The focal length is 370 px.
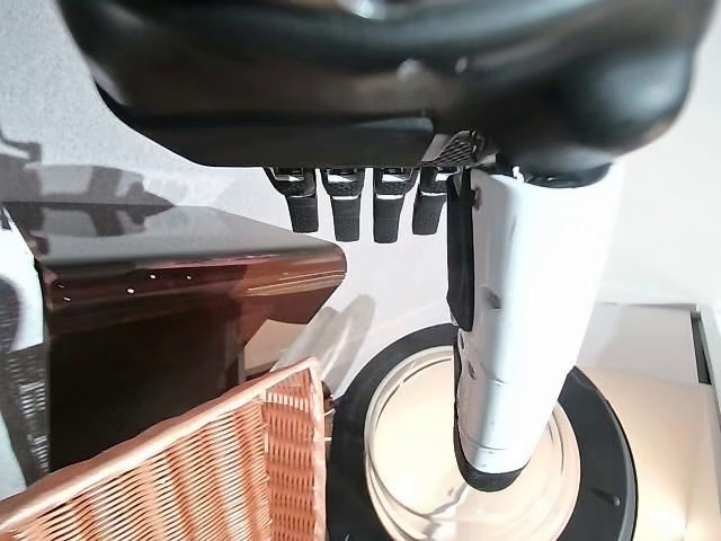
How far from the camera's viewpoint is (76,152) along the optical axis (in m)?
0.559

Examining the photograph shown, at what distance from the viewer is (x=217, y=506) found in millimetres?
396

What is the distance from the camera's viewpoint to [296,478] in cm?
43.1

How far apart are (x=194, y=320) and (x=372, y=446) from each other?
339 mm

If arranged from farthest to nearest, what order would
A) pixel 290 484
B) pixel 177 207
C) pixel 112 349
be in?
pixel 177 207 > pixel 290 484 > pixel 112 349

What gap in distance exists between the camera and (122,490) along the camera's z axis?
31.6 centimetres

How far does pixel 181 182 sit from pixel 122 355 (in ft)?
1.449

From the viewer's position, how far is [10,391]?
0.506 m

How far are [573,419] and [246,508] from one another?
43.9 cm

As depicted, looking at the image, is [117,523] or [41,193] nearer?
[117,523]

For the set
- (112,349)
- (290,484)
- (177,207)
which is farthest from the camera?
(177,207)

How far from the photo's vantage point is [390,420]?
0.591 m

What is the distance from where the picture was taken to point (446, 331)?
25.99 inches

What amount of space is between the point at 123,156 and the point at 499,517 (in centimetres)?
78.1

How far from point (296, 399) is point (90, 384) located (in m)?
0.194

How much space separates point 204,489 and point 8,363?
0.375 meters

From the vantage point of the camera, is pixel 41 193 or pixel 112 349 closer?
pixel 112 349

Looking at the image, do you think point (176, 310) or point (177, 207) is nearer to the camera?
point (176, 310)

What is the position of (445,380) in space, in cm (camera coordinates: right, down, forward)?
(13.6, 20.4, 65.4)

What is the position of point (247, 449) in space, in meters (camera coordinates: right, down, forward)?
(-0.139, 0.205, 0.410)

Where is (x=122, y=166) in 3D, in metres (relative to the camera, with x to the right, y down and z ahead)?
(-0.415, -0.170, 0.607)

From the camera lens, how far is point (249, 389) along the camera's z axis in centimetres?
33.3

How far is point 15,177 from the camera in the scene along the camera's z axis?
20.05 inches
